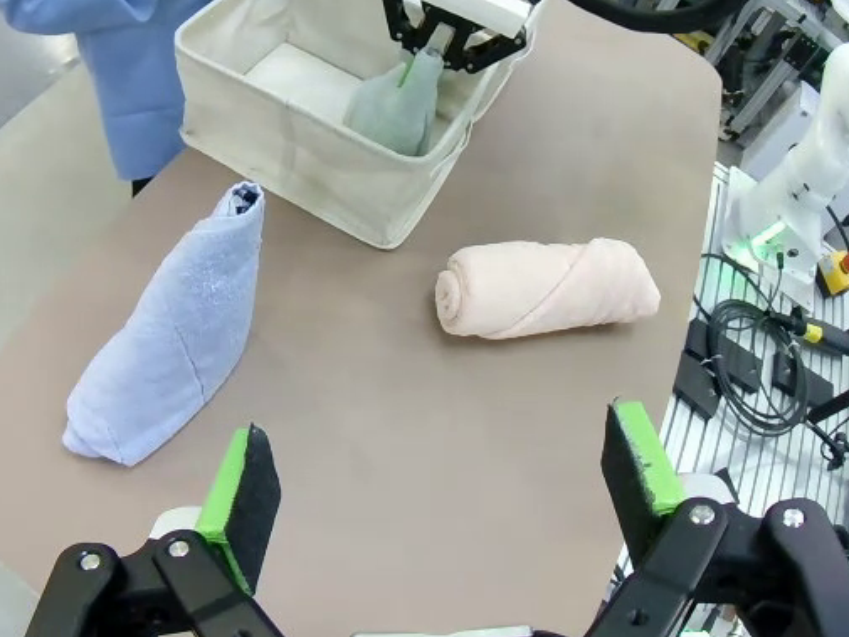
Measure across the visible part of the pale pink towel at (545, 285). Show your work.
Physical size ≈ 8.5 cm
Edge pixels: (541, 244), (551, 331)
Apparent size = √((551 − 541)² + (331 − 244)²) = 88 px
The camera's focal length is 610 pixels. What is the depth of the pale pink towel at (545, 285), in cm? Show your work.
Distance = focal length × physical size ÷ apparent size = 610 × 8.5 ÷ 88 = 58.9 cm
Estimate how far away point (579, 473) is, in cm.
54.1
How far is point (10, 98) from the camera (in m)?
1.702
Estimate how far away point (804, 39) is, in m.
1.987
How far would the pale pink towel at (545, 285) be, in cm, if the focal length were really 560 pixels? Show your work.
Distance = focal length × physical size ÷ apparent size = 560 × 8.5 ÷ 88 = 54.1 cm
